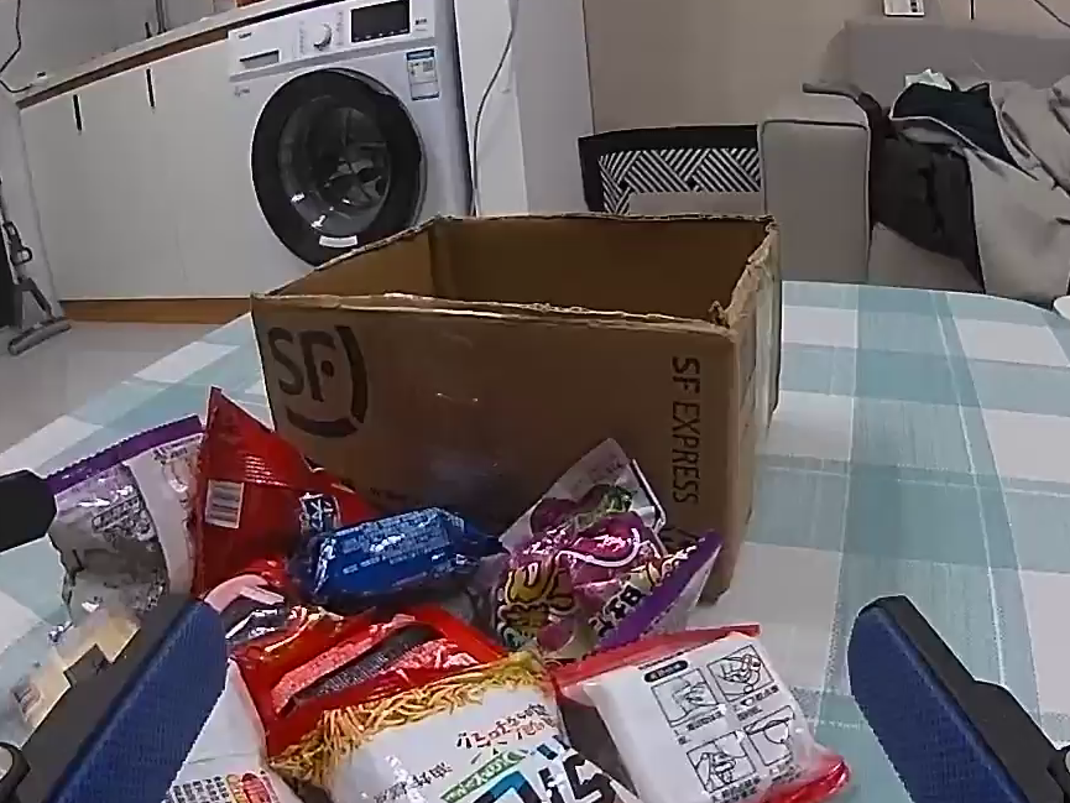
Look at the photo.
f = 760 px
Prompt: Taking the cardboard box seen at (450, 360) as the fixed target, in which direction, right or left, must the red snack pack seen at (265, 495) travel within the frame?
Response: right

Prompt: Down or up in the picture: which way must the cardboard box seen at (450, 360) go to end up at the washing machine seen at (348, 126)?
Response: up

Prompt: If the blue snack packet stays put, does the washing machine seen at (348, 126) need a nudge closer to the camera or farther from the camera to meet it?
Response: closer

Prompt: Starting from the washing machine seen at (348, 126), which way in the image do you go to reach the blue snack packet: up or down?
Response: down

